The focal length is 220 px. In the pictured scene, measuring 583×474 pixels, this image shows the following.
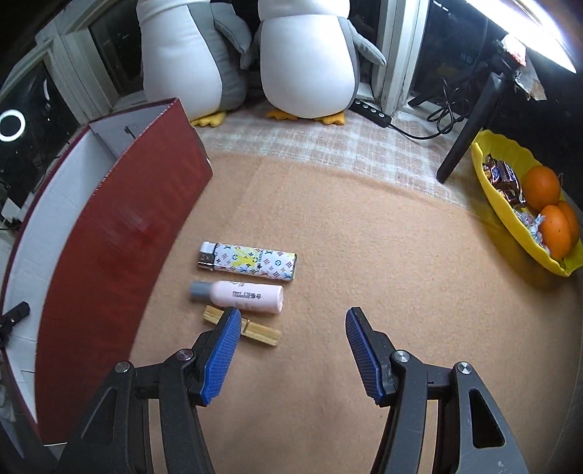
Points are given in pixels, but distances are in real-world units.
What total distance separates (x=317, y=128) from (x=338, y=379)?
10.63 inches

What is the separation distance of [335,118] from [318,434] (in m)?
0.334

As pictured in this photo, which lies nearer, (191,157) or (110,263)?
(110,263)

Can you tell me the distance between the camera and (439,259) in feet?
0.572

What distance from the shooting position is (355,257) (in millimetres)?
180

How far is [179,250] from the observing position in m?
0.191

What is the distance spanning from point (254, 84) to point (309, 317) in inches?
12.99

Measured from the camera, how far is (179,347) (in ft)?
0.513

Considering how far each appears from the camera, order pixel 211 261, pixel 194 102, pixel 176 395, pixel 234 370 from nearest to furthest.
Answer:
1. pixel 176 395
2. pixel 234 370
3. pixel 211 261
4. pixel 194 102

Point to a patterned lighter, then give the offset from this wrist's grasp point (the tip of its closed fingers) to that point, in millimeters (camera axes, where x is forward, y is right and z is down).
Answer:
(247, 260), offset (43, -36, -31)

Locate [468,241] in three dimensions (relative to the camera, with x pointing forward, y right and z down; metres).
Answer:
(0.180, 0.180, -0.012)

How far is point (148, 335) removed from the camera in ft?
0.523

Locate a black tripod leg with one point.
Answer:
[469, 123]

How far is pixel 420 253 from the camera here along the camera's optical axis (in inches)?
7.01

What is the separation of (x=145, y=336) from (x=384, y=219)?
24.2 centimetres

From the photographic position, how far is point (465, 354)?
13.9cm

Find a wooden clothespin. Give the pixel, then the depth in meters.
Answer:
(255, 330), 0.150 meters

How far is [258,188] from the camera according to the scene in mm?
213

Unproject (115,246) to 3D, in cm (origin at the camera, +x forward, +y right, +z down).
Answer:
(12.3, -12.6, -0.5)

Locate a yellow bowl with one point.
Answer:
(505,211)

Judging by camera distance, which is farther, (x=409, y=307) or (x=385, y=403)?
(x=409, y=307)
